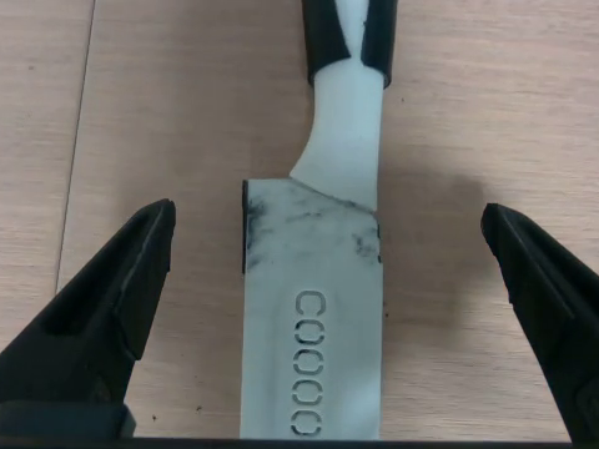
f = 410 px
[request] From this vantage point, how far off is the knife at (x=310, y=323)? Tell me briefly.
[reply] The camera is 4.9 inches from the knife at (x=310, y=323).
[request] I'm trying to figure out if the spot at pixel (x=553, y=175) or the spot at pixel (x=306, y=175) is closer to the camera. Which? Tell me briefly.
[reply] Closer: the spot at pixel (x=306, y=175)
[request] I'd like the distance from the camera to the spot at pixel (x=535, y=110). Tell me briefly.
[reply] About 6.5 inches.
[request] Need depth of the spot at pixel (x=568, y=130) from the camera. Tell me briefly.
[reply] 6.5 inches or so.
[request] Checking: how far is the spot at pixel (x=211, y=288) from my camera right now? Tell me briefly.
[reply] Its depth is about 6.0 inches.
[request] Let me know the depth of the spot at pixel (x=270, y=111). Tell me briefly.
[reply] Its depth is about 6.5 inches.
